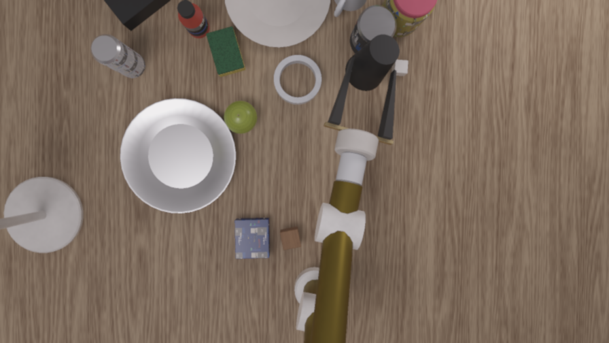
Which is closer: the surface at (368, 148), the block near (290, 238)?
the surface at (368, 148)

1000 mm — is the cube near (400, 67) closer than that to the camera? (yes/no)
yes

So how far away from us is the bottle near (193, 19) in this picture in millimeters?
about 776 mm

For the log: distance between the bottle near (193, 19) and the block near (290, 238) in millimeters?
about 466 mm

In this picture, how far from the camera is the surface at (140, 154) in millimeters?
about 858 mm

